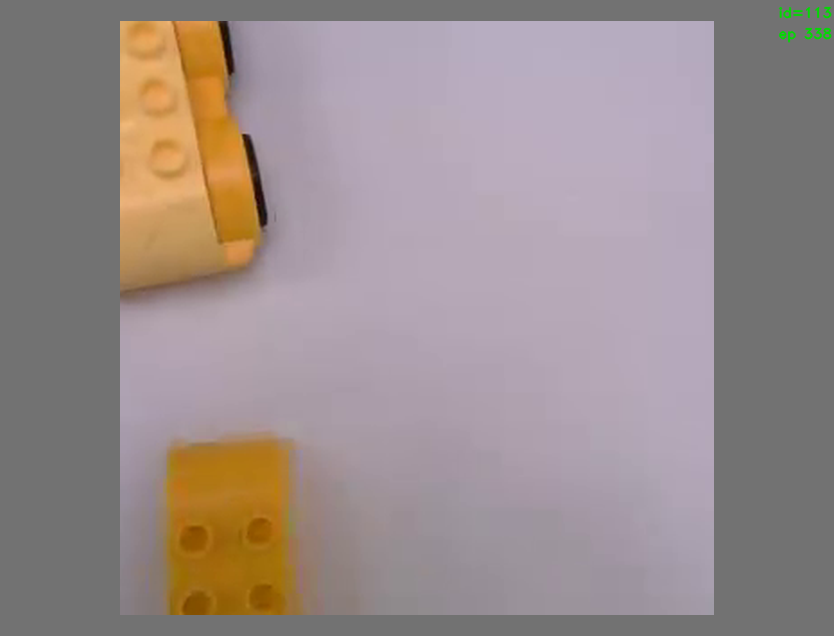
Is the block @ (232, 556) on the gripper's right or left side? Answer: left
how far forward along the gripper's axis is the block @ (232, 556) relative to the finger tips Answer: approx. 0.060 m
